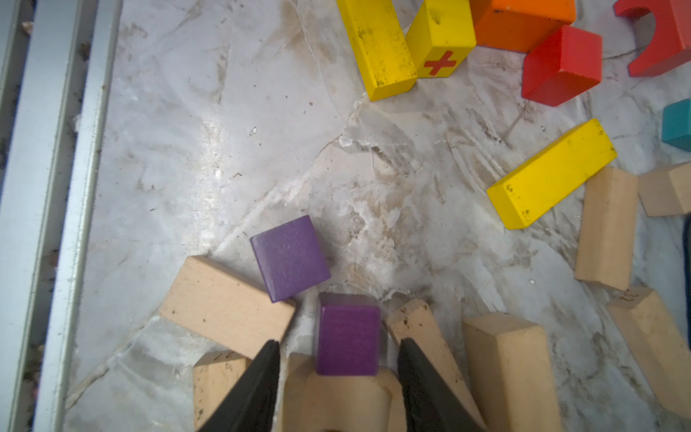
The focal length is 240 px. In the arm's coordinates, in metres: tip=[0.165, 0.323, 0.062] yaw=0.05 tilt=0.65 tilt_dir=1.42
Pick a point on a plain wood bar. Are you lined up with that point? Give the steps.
Plain wood bar: pixel (224, 302)
Spot straight below the gripper: (336, 338)
Offset right in the picture ≈ -0.053 m
Offset up in the picture ≈ 0.014 m
Picture right, in the arm's axes = (cos(yaw), sin(yaw)) = (cos(0.05), sin(0.05)) = (0.999, 0.050)
Picture up, in the arm's axes = (-sin(yaw), cos(yaw)) = (-0.050, 0.999)
Move = offset right × picture right + offset up × picture up = -0.053 × (0.999, 0.050) + 0.014 × (-0.050, 0.999) = (-0.054, 0.011) m
Goal = tip + move = (0.165, 0.323) + (-0.054, 0.011) = (0.111, 0.334) m
Distance to move = √((-0.054)² + 0.011²) = 0.055 m
Lined up (within 0.02 m)? 0.055 ≥ 0.02, so no
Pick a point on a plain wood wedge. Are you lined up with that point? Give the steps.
Plain wood wedge: pixel (422, 329)
Spot straight below the gripper: (336, 338)
Offset right in the picture ≈ 0.051 m
Offset up in the picture ≈ -0.002 m
Picture right, in the arm's axes = (cos(yaw), sin(yaw)) = (cos(0.05), sin(0.05)) = (0.999, 0.050)
Picture up, in the arm's axes = (-sin(yaw), cos(yaw)) = (-0.050, 0.999)
Move = offset right × picture right + offset up × picture up = 0.051 × (0.999, 0.050) + (-0.002) × (-0.050, 0.999) = (0.051, 0.001) m
Goal = tip + move = (0.165, 0.323) + (0.051, 0.001) = (0.216, 0.324) m
Distance to move = √(0.051² + 0.001²) = 0.051 m
Lined up (within 0.02 m)? 0.051 ≥ 0.02, so no
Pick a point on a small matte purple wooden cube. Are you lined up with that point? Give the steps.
Small matte purple wooden cube: pixel (348, 338)
Spot straight below the gripper: (336, 338)
Offset right in the picture ≈ 0.006 m
Offset up in the picture ≈ 0.000 m
Picture right, in the arm's axes = (cos(yaw), sin(yaw)) = (cos(0.05), sin(0.05)) = (0.999, 0.050)
Picture up, in the arm's axes = (-sin(yaw), cos(yaw)) = (-0.050, 0.999)
Move = offset right × picture right + offset up × picture up = 0.006 × (0.999, 0.050) + 0.000 × (-0.050, 0.999) = (0.006, 0.000) m
Goal = tip + move = (0.165, 0.323) + (0.006, 0.000) = (0.171, 0.323) m
Distance to move = √(0.006² + 0.000²) = 0.006 m
Lined up (within 0.02 m)? 0.006 < 0.02, so yes
